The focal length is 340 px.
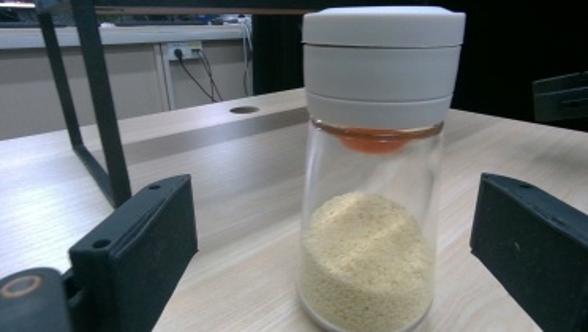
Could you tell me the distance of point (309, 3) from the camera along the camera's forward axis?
0.264 meters

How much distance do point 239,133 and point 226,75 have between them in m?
1.379

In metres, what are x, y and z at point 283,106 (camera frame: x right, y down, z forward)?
(-0.013, -0.078, 0.451)

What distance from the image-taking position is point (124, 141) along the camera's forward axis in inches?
12.69

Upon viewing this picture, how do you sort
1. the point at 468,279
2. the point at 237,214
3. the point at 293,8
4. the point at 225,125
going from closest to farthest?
the point at 468,279
the point at 237,214
the point at 293,8
the point at 225,125

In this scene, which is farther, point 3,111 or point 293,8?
point 3,111

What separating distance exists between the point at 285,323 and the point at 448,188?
0.152 m

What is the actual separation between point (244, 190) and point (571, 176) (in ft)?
0.777

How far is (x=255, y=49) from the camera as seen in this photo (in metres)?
1.639

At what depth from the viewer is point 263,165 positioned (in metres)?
0.265

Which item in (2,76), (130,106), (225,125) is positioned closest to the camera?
(225,125)

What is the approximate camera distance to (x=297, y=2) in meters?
0.256

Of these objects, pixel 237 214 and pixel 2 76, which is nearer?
pixel 237 214

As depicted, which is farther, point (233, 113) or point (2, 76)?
point (2, 76)

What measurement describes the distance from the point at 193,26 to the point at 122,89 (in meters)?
0.431

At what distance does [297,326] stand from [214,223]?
8.3cm

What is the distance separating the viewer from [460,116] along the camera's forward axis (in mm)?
407

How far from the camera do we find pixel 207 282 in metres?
0.145

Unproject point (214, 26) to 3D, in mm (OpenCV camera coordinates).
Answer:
(-363, -639, 1578)

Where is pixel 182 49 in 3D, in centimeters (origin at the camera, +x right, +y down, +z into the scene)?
(-46.4, -48.5, 144.8)

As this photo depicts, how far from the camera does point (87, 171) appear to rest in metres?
0.257

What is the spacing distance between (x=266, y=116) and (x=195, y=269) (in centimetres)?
27.7

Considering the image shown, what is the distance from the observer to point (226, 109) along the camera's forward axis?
439mm
